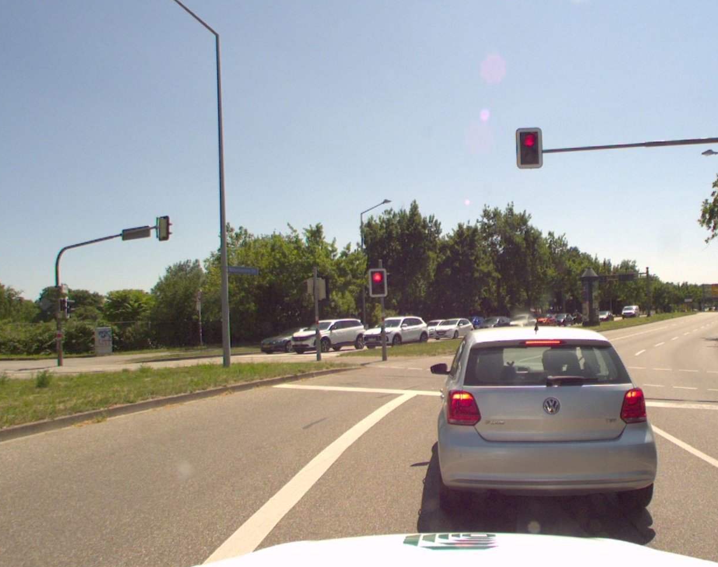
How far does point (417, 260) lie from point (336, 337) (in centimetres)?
1900

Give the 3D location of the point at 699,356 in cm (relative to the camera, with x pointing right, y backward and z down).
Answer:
(1210, -1841, 253)

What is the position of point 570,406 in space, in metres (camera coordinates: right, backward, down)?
(1.53, -3.84, 0.87)

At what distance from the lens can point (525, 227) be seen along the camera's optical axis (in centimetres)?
6057

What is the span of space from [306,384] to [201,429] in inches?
213

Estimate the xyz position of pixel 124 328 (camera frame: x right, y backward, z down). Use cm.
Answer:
(-1396, -3706, 283)

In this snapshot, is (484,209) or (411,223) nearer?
(411,223)

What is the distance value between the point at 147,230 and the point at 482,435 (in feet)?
75.1

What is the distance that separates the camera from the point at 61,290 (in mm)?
27955

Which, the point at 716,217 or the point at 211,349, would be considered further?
the point at 211,349

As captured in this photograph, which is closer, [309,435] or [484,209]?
[309,435]

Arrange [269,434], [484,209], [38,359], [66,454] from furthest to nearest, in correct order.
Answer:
[484,209] > [38,359] > [269,434] > [66,454]

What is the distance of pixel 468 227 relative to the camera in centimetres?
5497

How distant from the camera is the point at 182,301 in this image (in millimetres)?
38711

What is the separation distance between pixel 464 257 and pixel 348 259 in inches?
716

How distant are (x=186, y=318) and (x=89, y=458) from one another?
3299 cm

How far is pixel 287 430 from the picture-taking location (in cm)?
801

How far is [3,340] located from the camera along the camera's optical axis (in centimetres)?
3726

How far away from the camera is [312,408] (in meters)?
9.97

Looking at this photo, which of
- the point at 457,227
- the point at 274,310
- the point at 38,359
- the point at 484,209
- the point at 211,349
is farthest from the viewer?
the point at 484,209

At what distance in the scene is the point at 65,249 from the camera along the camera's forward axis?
91.3ft

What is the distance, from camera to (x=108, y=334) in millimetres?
33371

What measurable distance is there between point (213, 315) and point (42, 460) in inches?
1487
